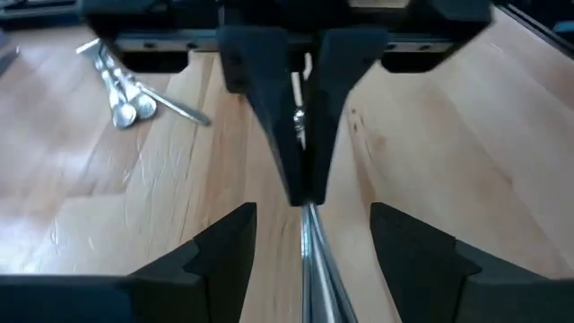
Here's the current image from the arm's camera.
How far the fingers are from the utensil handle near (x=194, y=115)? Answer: ~7.6 inches
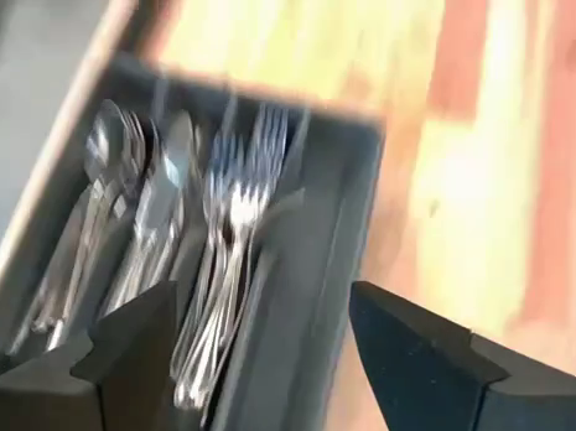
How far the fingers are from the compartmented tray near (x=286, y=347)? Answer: ~8.0 inches
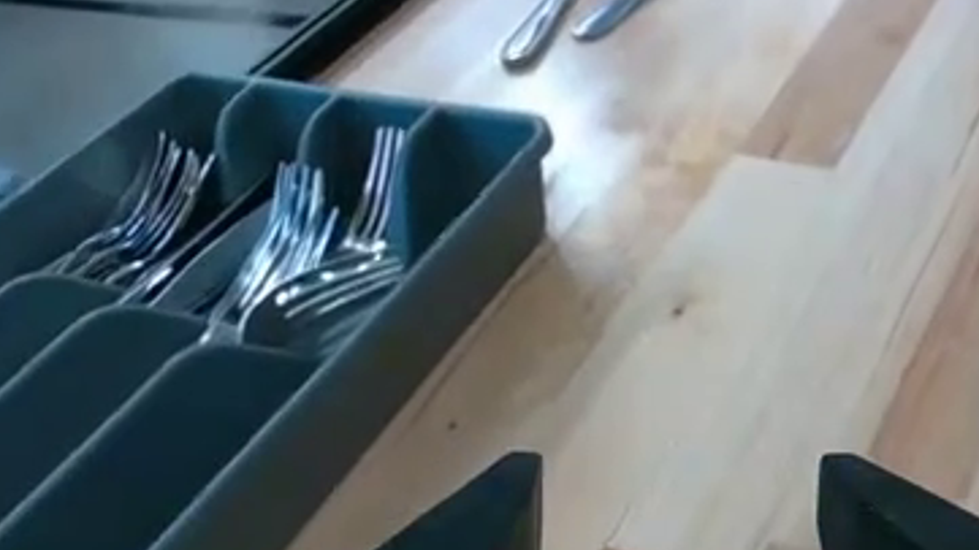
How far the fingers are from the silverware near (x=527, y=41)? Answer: ~16.2 inches
